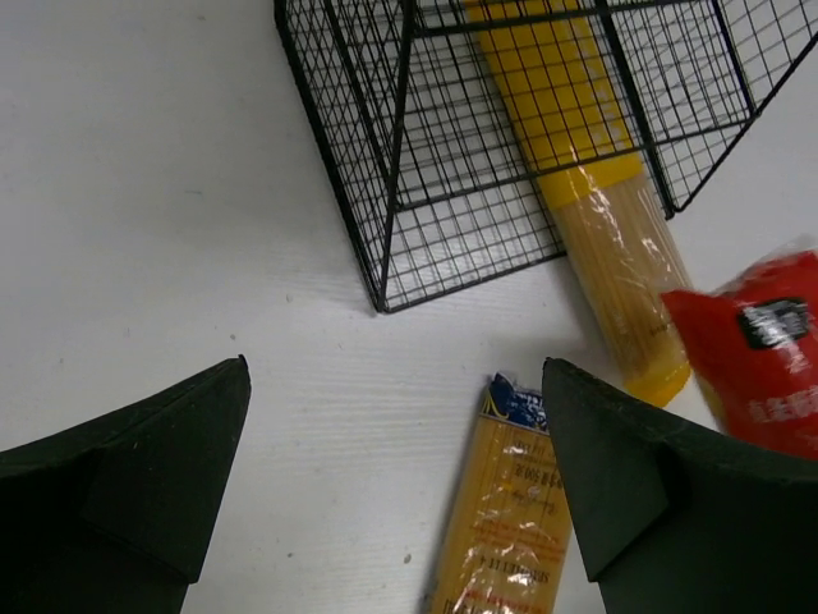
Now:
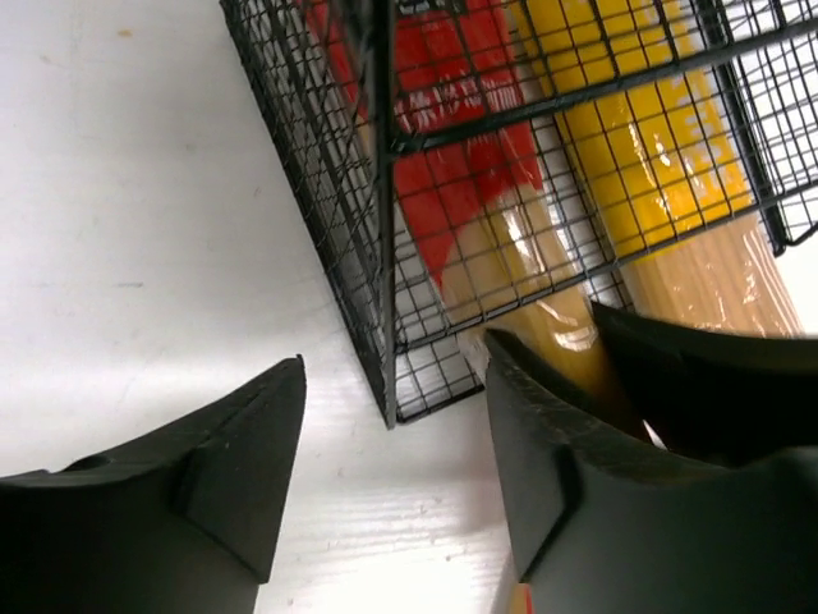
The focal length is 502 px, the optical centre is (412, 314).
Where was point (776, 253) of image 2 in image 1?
[667, 218]
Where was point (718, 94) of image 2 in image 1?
[624, 101]
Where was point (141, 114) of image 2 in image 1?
[208, 73]
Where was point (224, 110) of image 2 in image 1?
[268, 76]
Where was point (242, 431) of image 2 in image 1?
on the gripper
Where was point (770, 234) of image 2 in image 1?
[663, 204]
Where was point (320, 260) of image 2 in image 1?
[332, 188]
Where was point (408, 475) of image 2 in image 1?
[391, 354]
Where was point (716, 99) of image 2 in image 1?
[622, 105]
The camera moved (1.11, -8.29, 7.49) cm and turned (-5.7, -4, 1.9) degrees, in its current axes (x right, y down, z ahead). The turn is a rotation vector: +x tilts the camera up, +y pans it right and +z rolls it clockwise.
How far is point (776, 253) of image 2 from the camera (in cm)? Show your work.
Match in image 1: (667, 218)
Lens distortion: small
Without the rotation = (667, 218) rotated by (5.7, 4, -1.9) degrees = (716, 150)
Shift in y = 150 - 253 = -103 px
Pixels from centre = 150 - 314 = -164 px
Depth = (focal length * move down - pixels from centre * move ahead) / shift = (502 * (-8.29) - (-164) * 7.49) / (-103) = (-4161.58 - (-1228.36)) / (-103) = -2933.22 / (-103) = 28.5 cm
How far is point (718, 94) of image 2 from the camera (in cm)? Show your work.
Match in image 1: (624, 101)
Lens distortion: small
Without the rotation = (624, 101) rotated by (5.7, 4, -1.9) degrees = (670, 22)
Shift in y = 22 - 94 = -72 px
Pixels from centre = 22 - 314 = -292 px
Depth = (focal length * move down - pixels from centre * move ahead) / shift = (502 * (-8.29) - (-292) * 7.49) / (-72) = (-4161.58 - (-2187.08)) / (-72) = -1974.5 / (-72) = 27.4 cm
